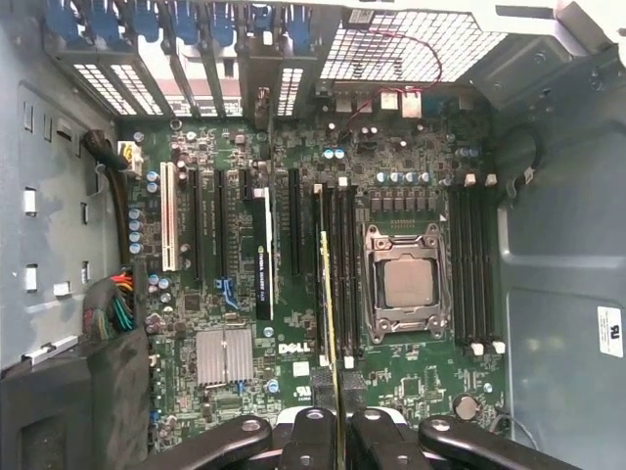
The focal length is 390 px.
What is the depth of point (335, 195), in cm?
32.9
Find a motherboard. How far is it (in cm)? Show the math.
Location: (311, 247)
Opposite edges: (149, 286), (495, 259)
Apparent size = sqrt((495 - 149)^2 + (286 - 259)^2) = 347 px
Physical size ≈ 30.1 cm
Depth = focal length * physical size / apparent size = 390 * 30.1 / 347 = 33.8 cm
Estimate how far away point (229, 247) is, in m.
0.322
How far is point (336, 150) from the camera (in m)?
0.329
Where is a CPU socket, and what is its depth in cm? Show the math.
Location: (405, 293)
Opposite edges: (401, 235), (409, 331)
Apparent size = sqrt((409 - 401)^2 + (331 - 235)^2) = 96 px
Physical size ≈ 8.3 cm
Depth = focal length * physical size / apparent size = 390 * 8.3 / 96 = 33.7 cm
